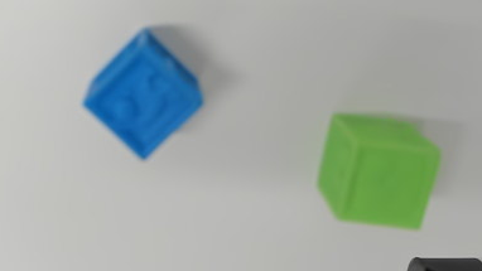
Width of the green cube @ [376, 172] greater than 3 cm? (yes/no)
Yes

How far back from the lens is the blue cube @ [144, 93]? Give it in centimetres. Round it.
Depth: 39 cm.

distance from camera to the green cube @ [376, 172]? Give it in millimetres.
401 mm.

